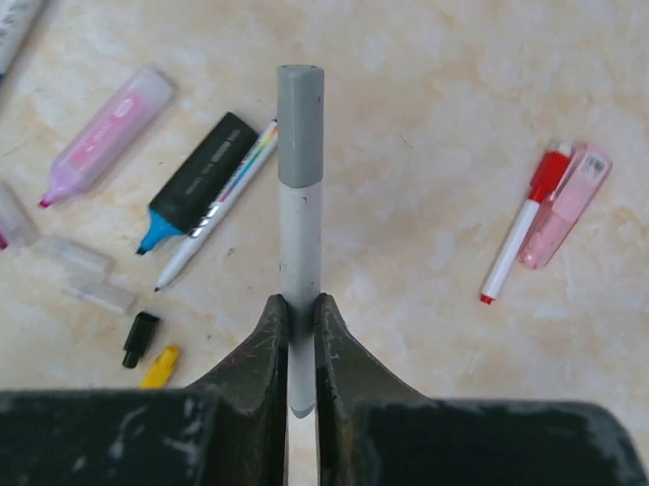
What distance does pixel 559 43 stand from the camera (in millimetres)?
281

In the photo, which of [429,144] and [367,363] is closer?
[367,363]

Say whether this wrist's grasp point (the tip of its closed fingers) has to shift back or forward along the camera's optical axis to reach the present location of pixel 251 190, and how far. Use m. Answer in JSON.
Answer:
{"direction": "forward", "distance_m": 0.121}

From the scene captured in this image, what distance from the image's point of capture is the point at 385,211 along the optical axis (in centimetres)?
27.9

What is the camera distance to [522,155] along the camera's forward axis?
0.935ft

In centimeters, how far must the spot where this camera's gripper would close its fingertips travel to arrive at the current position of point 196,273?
14.3

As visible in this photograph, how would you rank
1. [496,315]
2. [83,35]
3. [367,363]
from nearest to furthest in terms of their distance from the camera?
[367,363] → [83,35] → [496,315]

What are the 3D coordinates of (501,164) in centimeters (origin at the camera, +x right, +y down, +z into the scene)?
(11.4, -5.1, 28.4)

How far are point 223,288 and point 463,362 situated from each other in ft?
0.55

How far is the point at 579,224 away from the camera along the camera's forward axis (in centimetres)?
29.3

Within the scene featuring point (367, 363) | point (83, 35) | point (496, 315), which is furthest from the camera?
point (496, 315)

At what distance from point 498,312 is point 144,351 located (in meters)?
0.23

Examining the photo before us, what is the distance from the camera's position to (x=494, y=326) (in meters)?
0.29

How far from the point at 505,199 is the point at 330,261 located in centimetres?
12.1

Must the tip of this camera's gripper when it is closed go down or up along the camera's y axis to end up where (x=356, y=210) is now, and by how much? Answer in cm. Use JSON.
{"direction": "up", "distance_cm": 4.2}

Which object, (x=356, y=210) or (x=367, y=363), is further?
(x=356, y=210)

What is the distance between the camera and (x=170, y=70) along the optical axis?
0.26 m

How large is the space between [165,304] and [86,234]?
0.208 ft

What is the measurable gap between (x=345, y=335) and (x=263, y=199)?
177 mm

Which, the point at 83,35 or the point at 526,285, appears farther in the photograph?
the point at 526,285

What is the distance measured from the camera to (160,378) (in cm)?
26.4

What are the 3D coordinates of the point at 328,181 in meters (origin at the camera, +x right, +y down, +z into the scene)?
(0.002, -0.038, 0.274)

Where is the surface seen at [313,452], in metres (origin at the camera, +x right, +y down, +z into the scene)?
(-0.007, 0.139, 0.289)

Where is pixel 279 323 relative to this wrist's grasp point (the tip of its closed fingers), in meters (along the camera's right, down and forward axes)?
(-0.006, 0.000, -0.033)

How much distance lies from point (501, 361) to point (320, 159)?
23.9 centimetres

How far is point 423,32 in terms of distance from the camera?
0.27 m

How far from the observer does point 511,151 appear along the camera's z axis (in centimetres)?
28.4
